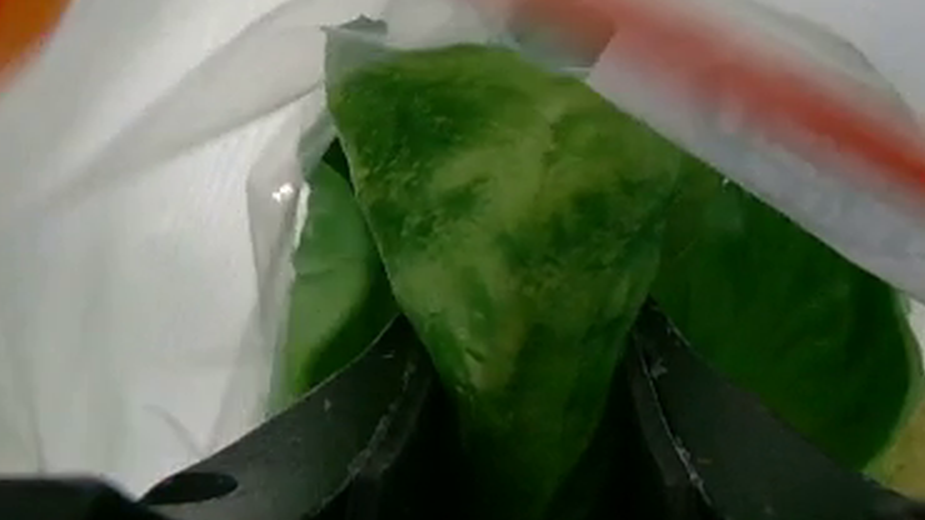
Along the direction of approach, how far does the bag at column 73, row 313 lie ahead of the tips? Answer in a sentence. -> The approach-axis offset between the TCP and the bag at column 73, row 313 is 0.090 m.
